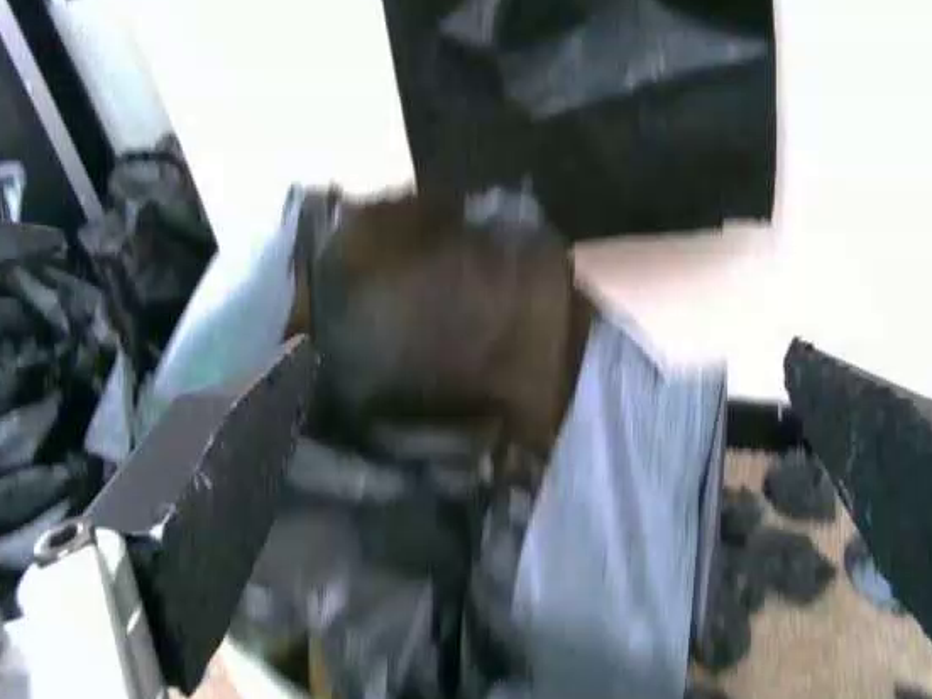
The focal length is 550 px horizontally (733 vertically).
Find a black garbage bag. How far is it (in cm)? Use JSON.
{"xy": [592, 65], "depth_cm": 45.9}
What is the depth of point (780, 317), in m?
0.543
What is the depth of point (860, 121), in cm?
44.8
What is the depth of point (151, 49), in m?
0.726
